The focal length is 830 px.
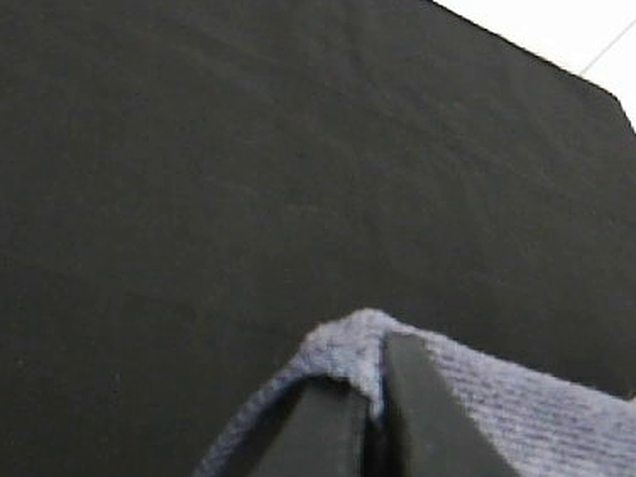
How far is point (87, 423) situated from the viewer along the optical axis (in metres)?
0.466

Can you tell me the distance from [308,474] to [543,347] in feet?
2.237

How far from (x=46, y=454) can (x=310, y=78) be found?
1.492 feet

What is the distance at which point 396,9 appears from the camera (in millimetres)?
994

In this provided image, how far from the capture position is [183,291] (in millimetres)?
555

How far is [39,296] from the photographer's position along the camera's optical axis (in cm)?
49.7

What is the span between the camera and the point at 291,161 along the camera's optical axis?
700 mm

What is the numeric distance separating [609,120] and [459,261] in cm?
52.9

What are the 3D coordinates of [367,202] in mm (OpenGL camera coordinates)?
(43, 32, -723)

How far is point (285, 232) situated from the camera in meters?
0.642

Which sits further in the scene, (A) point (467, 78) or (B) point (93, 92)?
(A) point (467, 78)

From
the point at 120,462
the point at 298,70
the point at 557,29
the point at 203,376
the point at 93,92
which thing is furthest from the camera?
the point at 557,29

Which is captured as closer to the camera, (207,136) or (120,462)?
(120,462)

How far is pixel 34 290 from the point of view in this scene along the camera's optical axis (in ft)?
1.630

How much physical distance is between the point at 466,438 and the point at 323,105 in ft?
2.309

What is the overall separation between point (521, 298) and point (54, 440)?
44.8 cm

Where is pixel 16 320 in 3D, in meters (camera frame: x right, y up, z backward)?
(-0.167, -0.045, -0.480)

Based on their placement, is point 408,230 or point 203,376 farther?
point 408,230

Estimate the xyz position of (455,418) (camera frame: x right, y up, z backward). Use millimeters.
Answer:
(15, -20, -93)

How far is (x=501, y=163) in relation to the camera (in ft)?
2.951

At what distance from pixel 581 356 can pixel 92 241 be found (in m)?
0.449

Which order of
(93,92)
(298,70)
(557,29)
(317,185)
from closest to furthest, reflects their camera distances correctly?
1. (93,92)
2. (317,185)
3. (298,70)
4. (557,29)

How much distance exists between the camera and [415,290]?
0.685 meters
